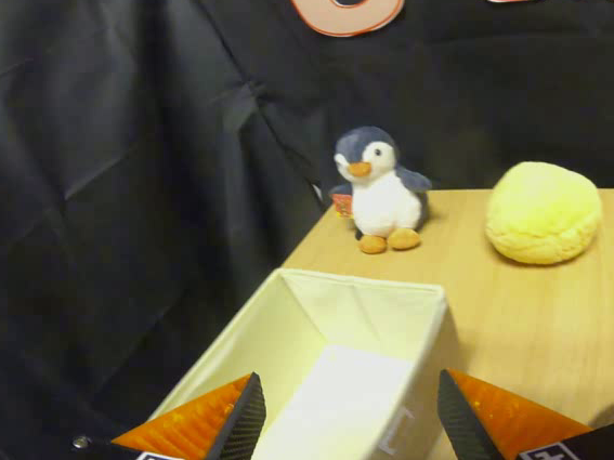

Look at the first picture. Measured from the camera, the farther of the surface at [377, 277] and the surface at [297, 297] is the surface at [377, 277].
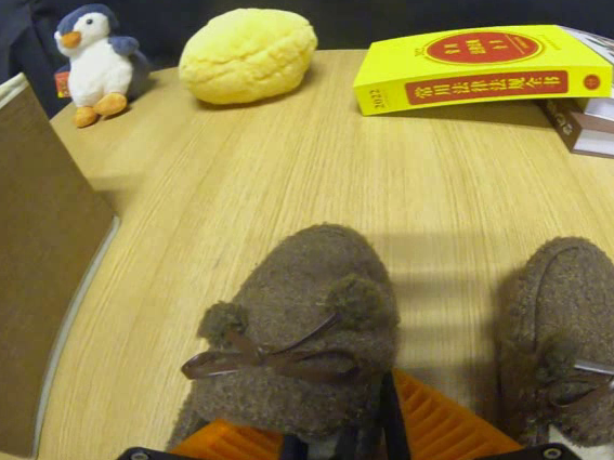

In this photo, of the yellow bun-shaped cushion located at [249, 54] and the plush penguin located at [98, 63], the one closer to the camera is the yellow bun-shaped cushion.
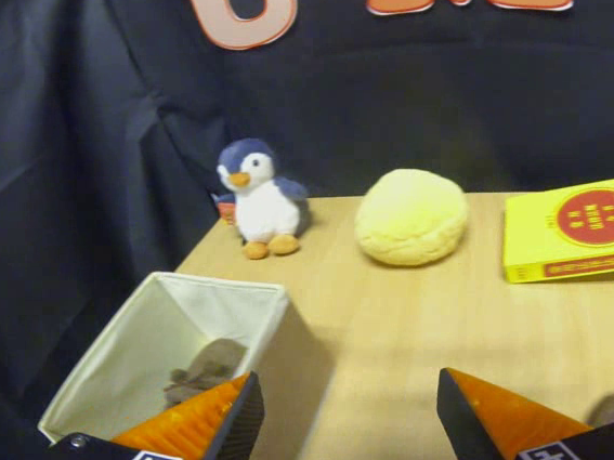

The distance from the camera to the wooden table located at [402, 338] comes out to 408 mm.
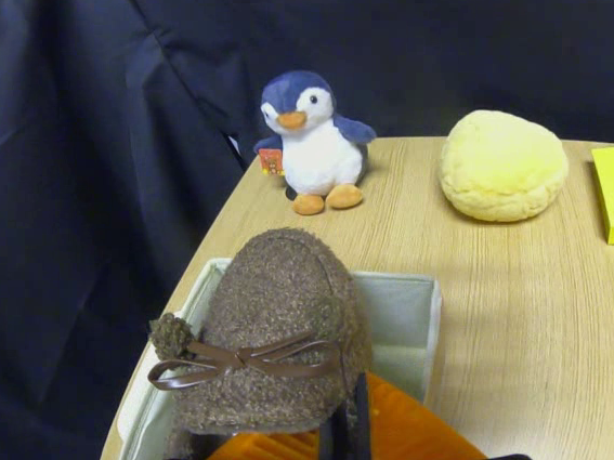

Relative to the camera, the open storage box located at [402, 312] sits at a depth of 254 mm.
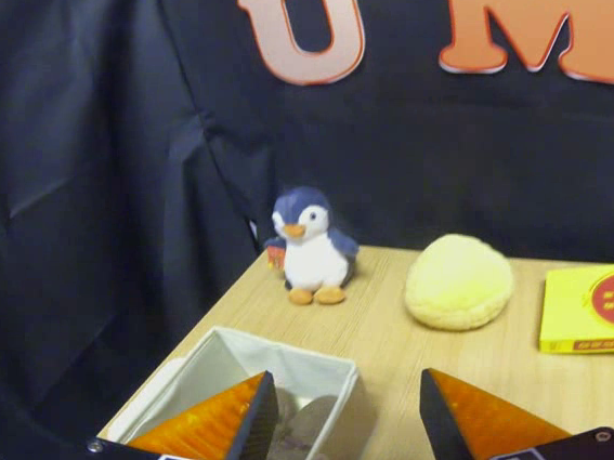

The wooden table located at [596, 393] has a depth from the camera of 307 mm.
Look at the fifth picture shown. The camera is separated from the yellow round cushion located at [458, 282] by 456 mm.
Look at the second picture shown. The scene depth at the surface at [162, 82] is 519 mm.
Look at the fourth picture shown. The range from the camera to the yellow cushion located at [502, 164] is 350 mm.
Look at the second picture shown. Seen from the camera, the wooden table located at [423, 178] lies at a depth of 279 mm.
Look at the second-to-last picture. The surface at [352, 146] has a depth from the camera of 482 mm.
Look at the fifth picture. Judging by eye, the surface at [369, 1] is 522 mm from the camera.
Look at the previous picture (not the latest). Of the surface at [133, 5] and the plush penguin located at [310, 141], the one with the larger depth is the surface at [133, 5].
